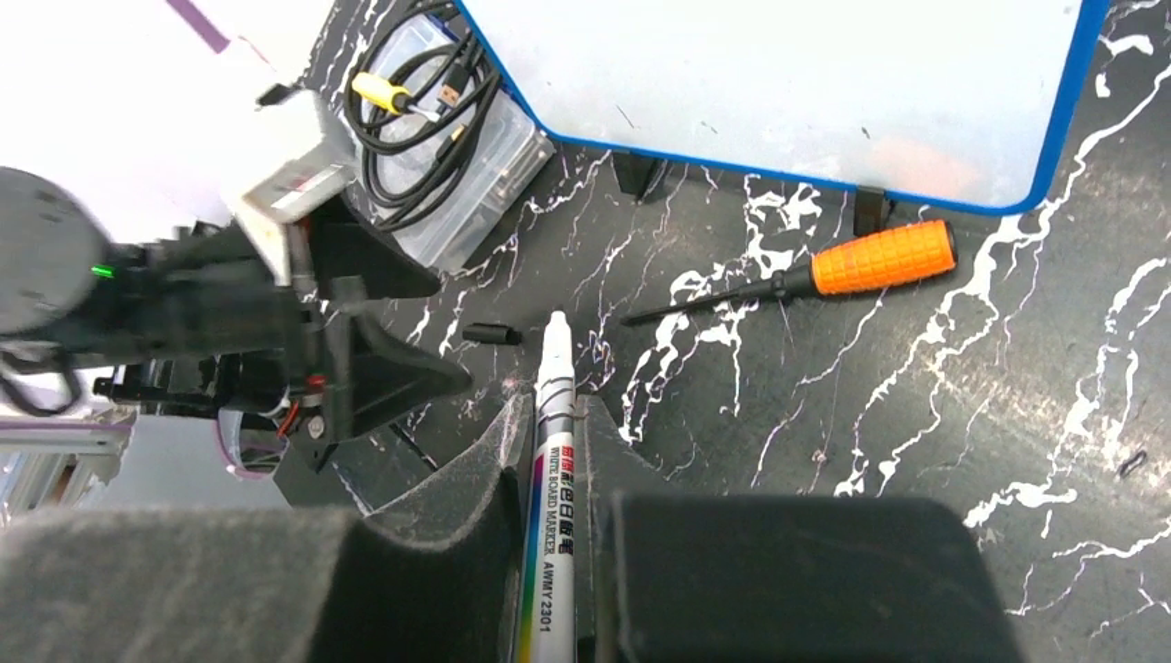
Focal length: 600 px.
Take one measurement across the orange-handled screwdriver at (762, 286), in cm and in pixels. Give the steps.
Real span ≈ 18.0 cm
Endpoints: (625, 317), (953, 244)
Span in pixels = √((953 − 625)² + (317 − 244)²) = 336 px
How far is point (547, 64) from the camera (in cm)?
34.8
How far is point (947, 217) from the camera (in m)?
0.294
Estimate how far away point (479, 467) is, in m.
0.094
